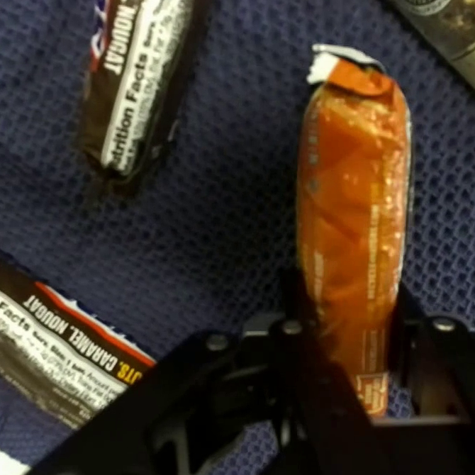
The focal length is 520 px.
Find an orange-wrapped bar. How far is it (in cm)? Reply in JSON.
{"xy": [353, 191], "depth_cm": 12.9}
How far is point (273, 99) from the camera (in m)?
0.161
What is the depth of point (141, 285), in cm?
18.9
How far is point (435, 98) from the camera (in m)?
0.157
